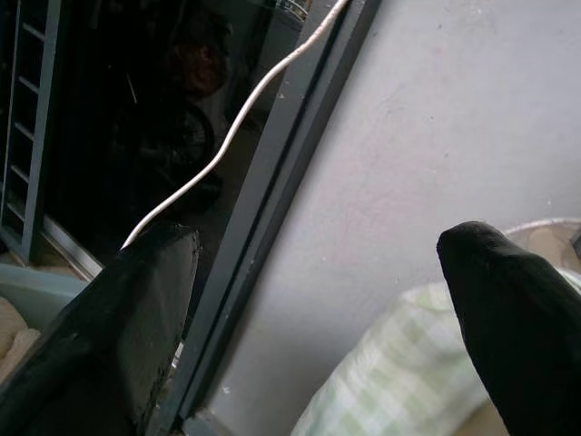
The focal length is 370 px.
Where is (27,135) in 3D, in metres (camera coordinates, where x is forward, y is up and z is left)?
(1.004, 0.203, 0.708)

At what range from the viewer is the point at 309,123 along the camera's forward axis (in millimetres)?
592

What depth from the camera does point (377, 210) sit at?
0.621 metres

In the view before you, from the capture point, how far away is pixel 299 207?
0.691 m

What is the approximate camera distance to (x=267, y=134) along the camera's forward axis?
629mm

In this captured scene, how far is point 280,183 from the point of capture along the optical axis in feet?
2.116

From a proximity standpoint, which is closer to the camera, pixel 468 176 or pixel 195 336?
pixel 468 176

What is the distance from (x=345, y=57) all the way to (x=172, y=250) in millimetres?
537

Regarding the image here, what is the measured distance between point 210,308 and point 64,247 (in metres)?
0.685

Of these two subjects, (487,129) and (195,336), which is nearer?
(487,129)

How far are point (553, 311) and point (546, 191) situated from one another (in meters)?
0.530

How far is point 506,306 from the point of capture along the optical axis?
0.241ft

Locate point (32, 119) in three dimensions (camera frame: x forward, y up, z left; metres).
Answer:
(1.016, 0.250, 0.704)

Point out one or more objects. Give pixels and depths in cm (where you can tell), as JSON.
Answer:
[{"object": "grey wall", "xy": [428, 126], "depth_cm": 55.8}, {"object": "checked cloth", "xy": [390, 381]}]

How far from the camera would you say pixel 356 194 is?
63.5 centimetres

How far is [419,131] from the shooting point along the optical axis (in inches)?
22.26

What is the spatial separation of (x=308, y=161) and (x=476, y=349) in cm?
56.4
